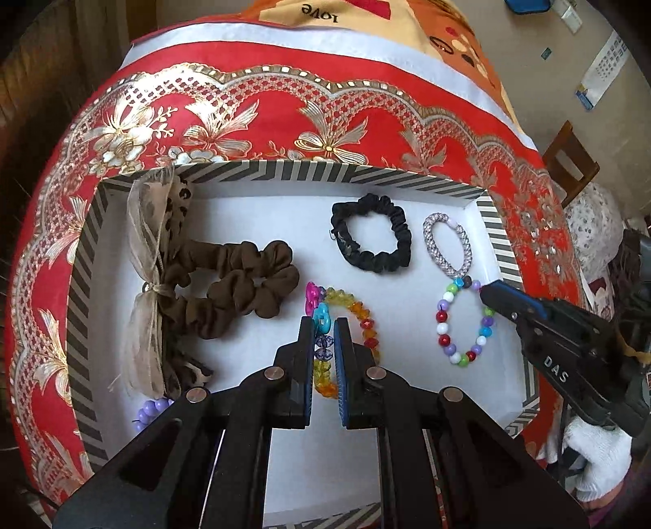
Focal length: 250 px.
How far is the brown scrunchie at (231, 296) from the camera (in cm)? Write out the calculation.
True span ~ 4.7 cm
Edges: (228, 243), (228, 326)
Span in the image = 326 - 243 = 83 px
Distance from the camera = focal length * true span / span in the image = 250 * 4.7 / 83 = 14.2 cm
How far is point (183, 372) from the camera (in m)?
0.109
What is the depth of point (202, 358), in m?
0.129
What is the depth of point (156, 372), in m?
0.096
